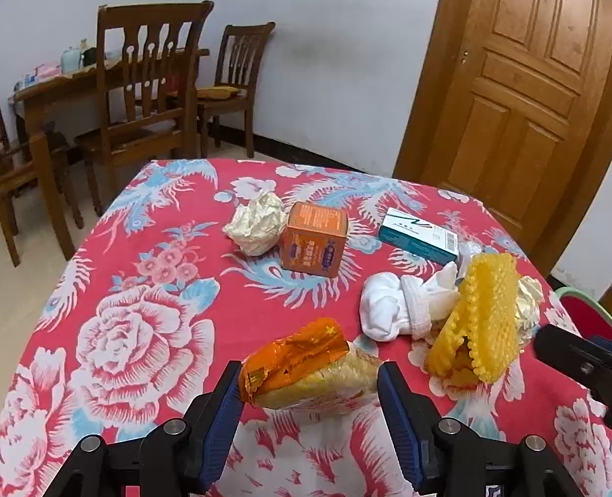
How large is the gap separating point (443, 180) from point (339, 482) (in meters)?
1.710

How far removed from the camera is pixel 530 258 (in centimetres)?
132.5

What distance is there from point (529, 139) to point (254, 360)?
1.680 metres

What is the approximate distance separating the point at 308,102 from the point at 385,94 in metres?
0.470

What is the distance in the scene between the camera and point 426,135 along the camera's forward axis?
1.411 metres

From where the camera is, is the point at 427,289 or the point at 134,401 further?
the point at 427,289

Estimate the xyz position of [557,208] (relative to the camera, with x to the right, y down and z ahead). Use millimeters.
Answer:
(1302, -267, 1169)

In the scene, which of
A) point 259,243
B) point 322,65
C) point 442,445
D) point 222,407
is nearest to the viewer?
point 442,445

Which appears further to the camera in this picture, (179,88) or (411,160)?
(411,160)

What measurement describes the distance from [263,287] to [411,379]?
0.134m

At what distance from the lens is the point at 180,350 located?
0.598ft

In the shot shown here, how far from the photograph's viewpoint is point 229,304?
220 mm

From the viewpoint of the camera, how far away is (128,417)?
137 mm

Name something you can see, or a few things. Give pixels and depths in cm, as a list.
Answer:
- flowered red tablecloth (136, 345): 17.7 cm
- yellow snack packet (307, 371): 9.7 cm
- white cloth (399, 308): 20.1 cm
- orange box (315, 244): 24.2 cm

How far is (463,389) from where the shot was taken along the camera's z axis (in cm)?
18.2

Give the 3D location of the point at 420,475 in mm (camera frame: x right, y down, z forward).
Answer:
(29, 56, 55)

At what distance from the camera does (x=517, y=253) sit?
0.367 metres

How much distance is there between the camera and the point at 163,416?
143mm
